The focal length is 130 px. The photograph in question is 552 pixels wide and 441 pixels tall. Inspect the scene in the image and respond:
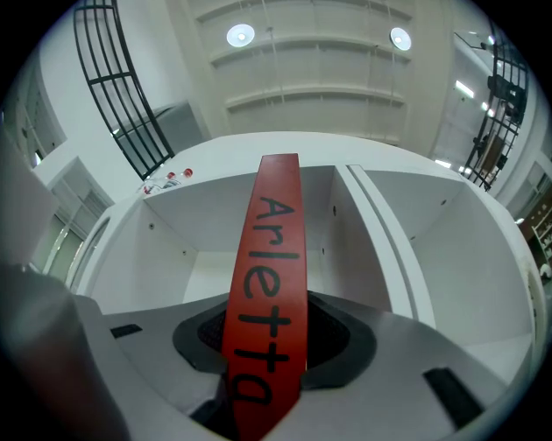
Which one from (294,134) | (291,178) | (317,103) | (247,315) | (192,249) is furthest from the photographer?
(317,103)

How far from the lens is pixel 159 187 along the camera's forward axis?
0.368m

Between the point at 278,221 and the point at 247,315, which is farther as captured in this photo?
the point at 278,221

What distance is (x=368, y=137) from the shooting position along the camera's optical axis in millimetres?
3551

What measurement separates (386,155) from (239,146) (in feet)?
3.996

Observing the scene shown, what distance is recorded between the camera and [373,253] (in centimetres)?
8.9

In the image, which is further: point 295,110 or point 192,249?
point 295,110

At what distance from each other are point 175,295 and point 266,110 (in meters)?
4.462

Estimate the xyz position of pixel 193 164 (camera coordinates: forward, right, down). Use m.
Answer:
(1.106, -0.793, -0.549)

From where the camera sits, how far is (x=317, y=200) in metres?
0.217

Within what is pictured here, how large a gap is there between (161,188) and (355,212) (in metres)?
0.536

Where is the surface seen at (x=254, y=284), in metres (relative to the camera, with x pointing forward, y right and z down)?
(0.073, -0.013, 0.038)

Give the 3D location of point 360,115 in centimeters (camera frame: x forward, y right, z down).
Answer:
(304.9, 256.9, -323.4)

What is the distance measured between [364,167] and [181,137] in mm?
4375

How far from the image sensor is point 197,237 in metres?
0.334

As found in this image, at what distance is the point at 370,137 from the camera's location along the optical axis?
3535 mm

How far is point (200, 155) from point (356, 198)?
166.4 cm

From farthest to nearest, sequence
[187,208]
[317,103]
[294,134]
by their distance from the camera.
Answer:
[317,103]
[294,134]
[187,208]

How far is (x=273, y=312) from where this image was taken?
6.4cm

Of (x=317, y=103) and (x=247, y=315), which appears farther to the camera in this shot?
(x=317, y=103)

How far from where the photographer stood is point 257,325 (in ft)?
0.195

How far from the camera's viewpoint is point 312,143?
0.934 metres

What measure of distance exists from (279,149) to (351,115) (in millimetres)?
4102
